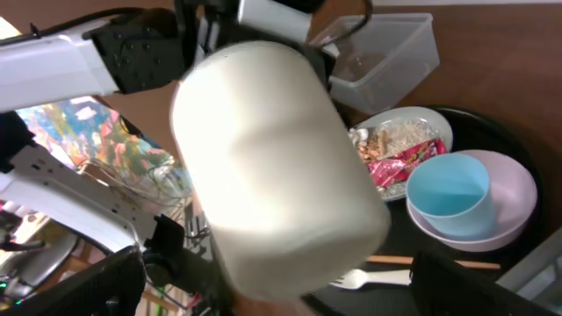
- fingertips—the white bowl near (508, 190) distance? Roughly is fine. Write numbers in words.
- Thirteen inches
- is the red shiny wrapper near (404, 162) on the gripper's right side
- Yes
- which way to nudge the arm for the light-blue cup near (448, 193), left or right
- Right
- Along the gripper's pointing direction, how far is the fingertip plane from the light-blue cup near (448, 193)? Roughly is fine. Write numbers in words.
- Eight inches
